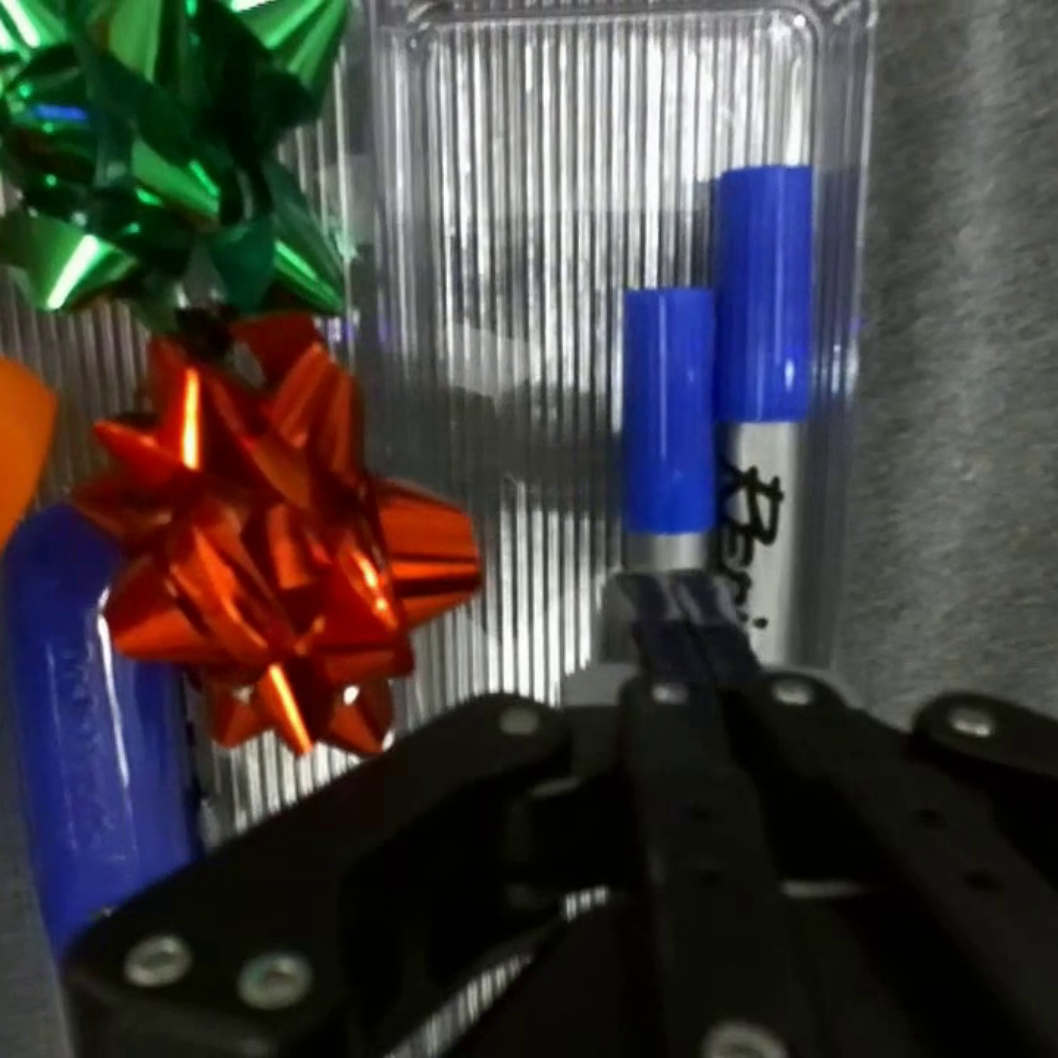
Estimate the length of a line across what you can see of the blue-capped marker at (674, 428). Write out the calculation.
Physical size ≈ 1.6 cm
Edges: (621, 429), (712, 428)
Size in pixels = sqrt((712 - 621)^2 + (429 - 428)^2) = 91 px
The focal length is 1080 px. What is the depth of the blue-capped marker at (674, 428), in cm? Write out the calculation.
Depth = focal length * physical size / size in pixels = 1080 * 1.6 / 91 = 19.0 cm
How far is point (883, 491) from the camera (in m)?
0.214
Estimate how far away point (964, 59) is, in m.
0.197
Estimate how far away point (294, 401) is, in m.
0.143
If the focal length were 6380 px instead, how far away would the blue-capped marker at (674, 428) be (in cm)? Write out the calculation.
Depth = focal length * physical size / size in pixels = 6380 * 1.6 / 91 = 112.2 cm
